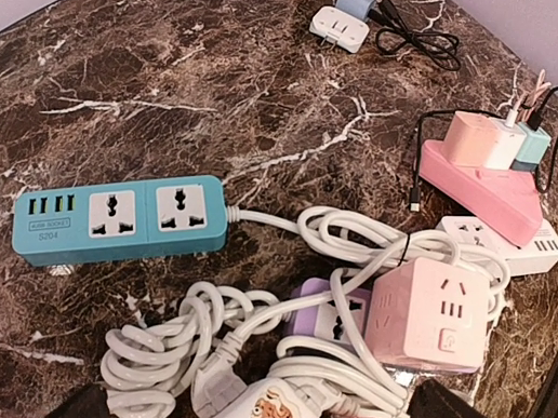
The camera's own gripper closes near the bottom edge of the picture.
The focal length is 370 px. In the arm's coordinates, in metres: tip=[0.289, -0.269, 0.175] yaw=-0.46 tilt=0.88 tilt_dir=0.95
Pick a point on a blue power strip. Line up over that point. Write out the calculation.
Blue power strip: pixel (165, 216)
Spot straight below the gripper: (229, 393)
Gap right in the picture ≈ -0.043 m
Gap up in the picture ≈ 0.115 m
Picture right, in the arm's axes = (cos(yaw), sin(yaw)) = (cos(-0.46), sin(-0.46)) = (0.896, -0.444)
Picture up, in the arm's axes = (-sin(yaw), cos(yaw)) = (0.444, 0.896)
Move = gap right × picture right + gap up × picture up = -0.043 × (0.896, -0.444) + 0.115 × (0.444, 0.896) = (0.013, 0.122) m
New position = tip + move = (0.289, -0.269) + (0.013, 0.122) = (0.302, -0.147) m
Length of the move = √(0.013² + 0.122²) = 0.123 m
Lined up already (within 0.02 m)? 0.123 ≥ 0.02, so no
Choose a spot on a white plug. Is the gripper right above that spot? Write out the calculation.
White plug: pixel (342, 29)
Spot straight below the gripper: (229, 393)
Gap right in the picture ≈ 0.126 m
Gap up in the picture ≈ 0.368 m
Picture right, in the arm's axes = (cos(yaw), sin(yaw)) = (cos(-0.46), sin(-0.46)) = (0.896, -0.444)
Picture up, in the arm's axes = (-sin(yaw), cos(yaw)) = (0.444, 0.896)
Move = gap right × picture right + gap up × picture up = 0.126 × (0.896, -0.444) + 0.368 × (0.444, 0.896) = (0.276, 0.274) m
New position = tip + move = (0.289, -0.269) + (0.276, 0.274) = (0.565, 0.005) m
Length of the move = √(0.276² + 0.274²) = 0.389 m
Lined up (within 0.02 m)? 0.389 ≥ 0.02, so no
